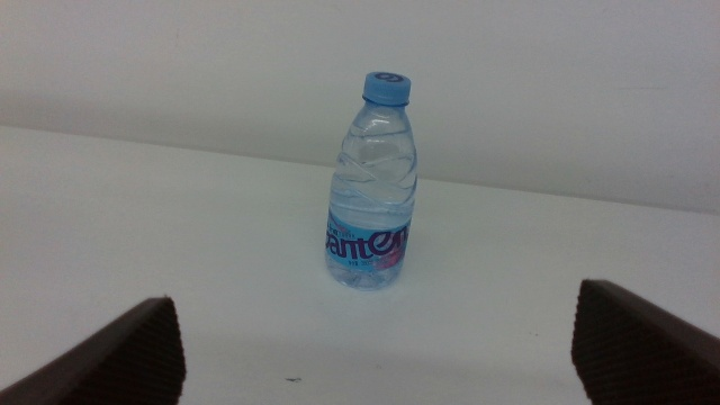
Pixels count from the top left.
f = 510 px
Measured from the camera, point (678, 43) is 58.0 centimetres away.
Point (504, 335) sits 38.7 centimetres from the camera.
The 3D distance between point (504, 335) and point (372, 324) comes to 10.1 centimetres.
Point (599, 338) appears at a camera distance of 10.7 centimetres.
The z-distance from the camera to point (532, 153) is 65.4 centimetres.
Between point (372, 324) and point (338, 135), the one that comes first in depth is point (372, 324).
